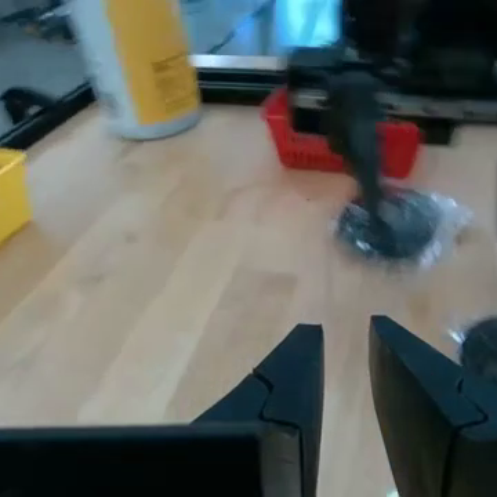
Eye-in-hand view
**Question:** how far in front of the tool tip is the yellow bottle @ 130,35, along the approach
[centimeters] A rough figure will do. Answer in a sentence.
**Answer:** To be level with the yellow bottle @ 130,35, the gripper must still advance 38 cm.

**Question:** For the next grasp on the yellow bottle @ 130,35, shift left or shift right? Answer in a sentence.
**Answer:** Relative to the end effector, the yellow bottle @ 130,35 falls on the left.

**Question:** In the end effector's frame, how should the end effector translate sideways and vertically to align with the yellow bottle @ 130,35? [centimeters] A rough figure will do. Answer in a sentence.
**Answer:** To center the yellow bottle @ 130,35 on the tool axis, the gripper moves 18 cm to the left and 11 cm up.

